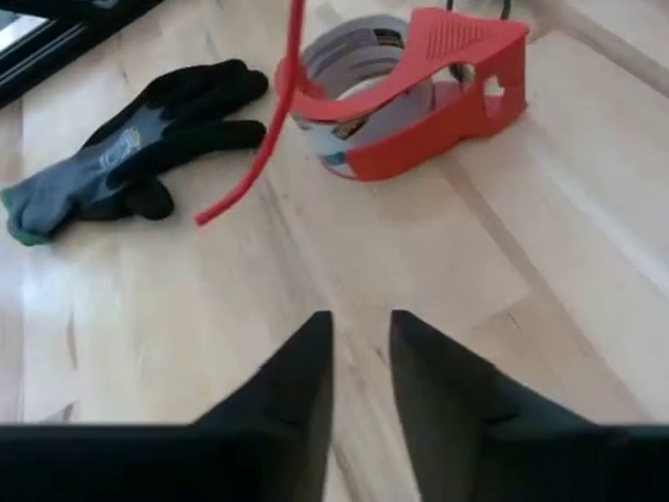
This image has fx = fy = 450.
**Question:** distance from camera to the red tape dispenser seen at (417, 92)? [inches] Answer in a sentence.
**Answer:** The red tape dispenser seen at (417, 92) has a depth from the camera of 9.1 inches.

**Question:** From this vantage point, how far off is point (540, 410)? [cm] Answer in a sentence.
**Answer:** Point (540, 410) sits 6.1 centimeters from the camera.

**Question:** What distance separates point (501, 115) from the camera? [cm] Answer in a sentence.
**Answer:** Seen from the camera, point (501, 115) lies at a depth of 25.3 centimeters.

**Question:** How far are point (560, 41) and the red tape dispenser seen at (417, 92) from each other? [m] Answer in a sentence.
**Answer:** The estimated distance from the red tape dispenser seen at (417, 92) to point (560, 41) is 0.119 meters.

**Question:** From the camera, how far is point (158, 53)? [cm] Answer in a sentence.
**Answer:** Measured from the camera, point (158, 53) is 42.9 centimeters away.

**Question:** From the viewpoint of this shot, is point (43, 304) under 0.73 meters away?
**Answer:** yes

